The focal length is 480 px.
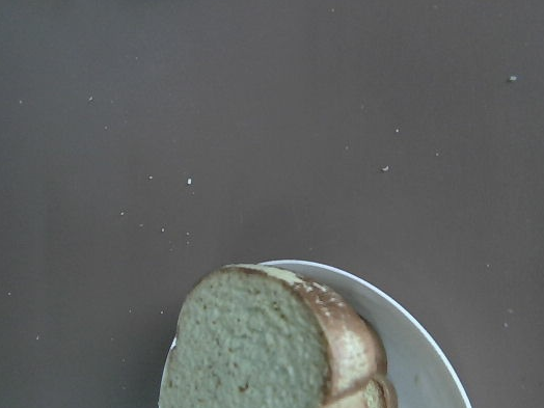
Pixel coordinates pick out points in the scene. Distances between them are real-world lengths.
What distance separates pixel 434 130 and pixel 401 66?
4.3 centimetres

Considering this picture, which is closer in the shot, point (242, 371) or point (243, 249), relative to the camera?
point (242, 371)

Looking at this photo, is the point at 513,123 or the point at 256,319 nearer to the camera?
the point at 256,319

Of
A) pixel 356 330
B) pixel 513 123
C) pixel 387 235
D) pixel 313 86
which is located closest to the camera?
pixel 356 330

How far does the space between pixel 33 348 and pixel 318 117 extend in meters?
0.328

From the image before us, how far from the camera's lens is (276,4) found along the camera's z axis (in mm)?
323

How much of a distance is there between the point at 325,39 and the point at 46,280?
315 millimetres

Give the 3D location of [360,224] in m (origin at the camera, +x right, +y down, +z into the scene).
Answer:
(0.051, 0.012, 0.276)

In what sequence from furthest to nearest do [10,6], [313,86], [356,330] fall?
[10,6] > [313,86] > [356,330]

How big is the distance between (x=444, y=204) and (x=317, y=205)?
2.95 inches

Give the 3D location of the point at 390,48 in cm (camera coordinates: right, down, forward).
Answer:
(6.8, -9.0, 27.7)

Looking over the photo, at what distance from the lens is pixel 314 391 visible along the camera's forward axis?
14.7cm

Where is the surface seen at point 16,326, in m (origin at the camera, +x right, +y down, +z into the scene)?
(-0.236, 0.113, 0.444)

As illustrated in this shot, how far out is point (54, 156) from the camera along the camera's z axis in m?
0.438

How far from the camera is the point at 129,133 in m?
0.388

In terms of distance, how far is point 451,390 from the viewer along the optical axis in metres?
0.233

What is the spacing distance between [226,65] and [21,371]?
0.328 metres

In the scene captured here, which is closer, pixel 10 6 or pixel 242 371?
pixel 242 371

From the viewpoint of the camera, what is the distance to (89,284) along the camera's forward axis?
39.5 cm

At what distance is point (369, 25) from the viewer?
28.6 cm

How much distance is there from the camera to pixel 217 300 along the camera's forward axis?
0.594 ft

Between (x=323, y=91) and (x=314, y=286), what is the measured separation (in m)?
0.158

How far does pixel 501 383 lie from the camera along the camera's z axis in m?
0.230
